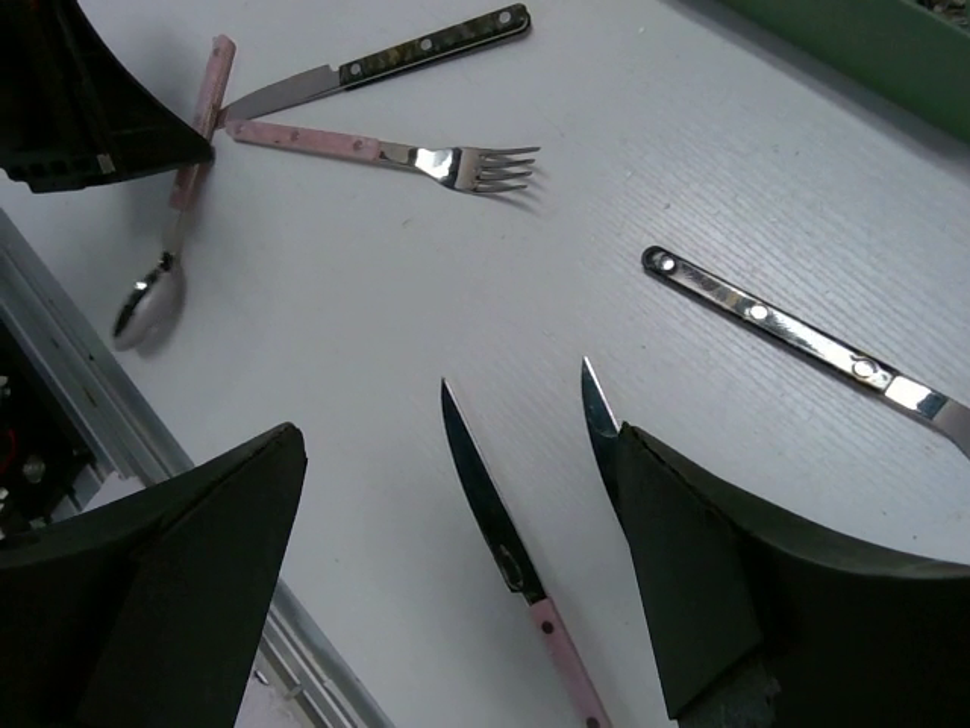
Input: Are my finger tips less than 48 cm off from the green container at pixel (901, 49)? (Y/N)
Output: Y.
